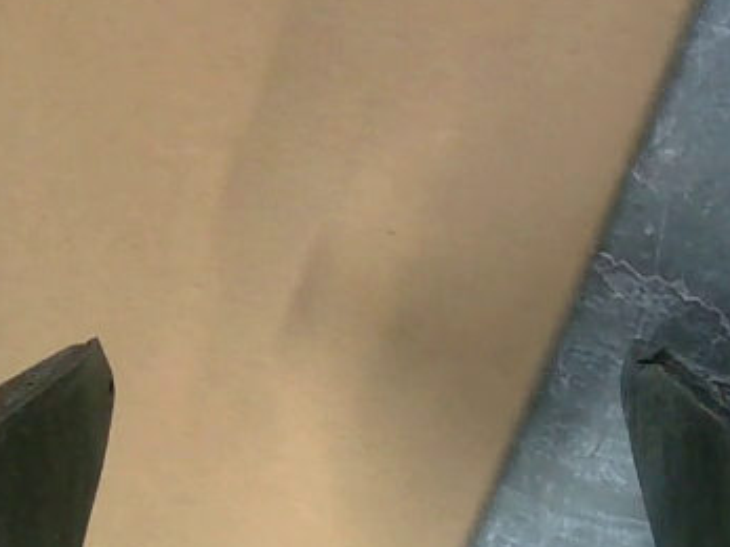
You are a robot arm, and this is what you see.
From the lens, point (455, 457) is about 6.9 inches away.
Measured from the camera, the closer of point (257, 47) and point (566, 131) is point (566, 131).
Point (133, 400) is at a depth of 8.5 inches.
Of the two, point (571, 93) and point (333, 150), the farther is point (333, 150).
Measured point to point, point (133, 400) and point (367, 365) are 2.6 inches apart.
The vector from point (566, 131) to point (333, 150) has a length of 1.9 inches.
The distance of point (571, 93) from point (257, 47) is about 2.6 inches.
Measured from the camera, point (367, 365) is 7.2 inches away.
